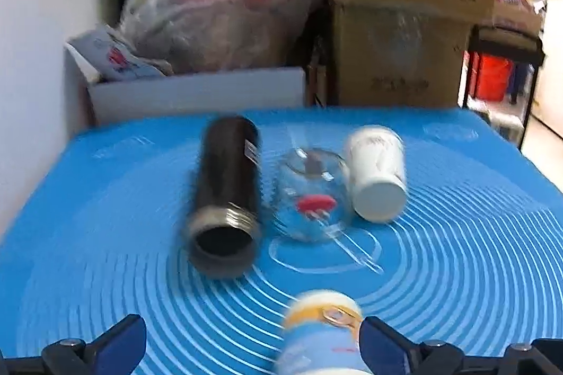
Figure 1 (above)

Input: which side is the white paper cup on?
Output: right
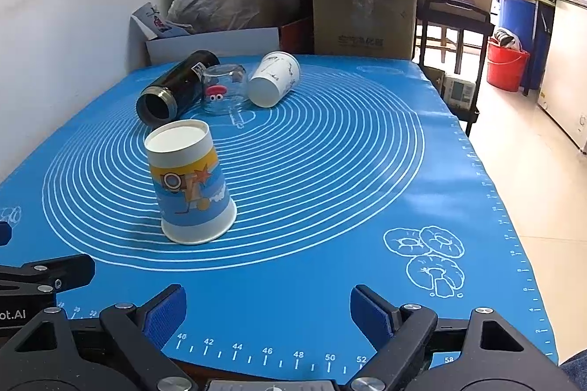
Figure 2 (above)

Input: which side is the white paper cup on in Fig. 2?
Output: left
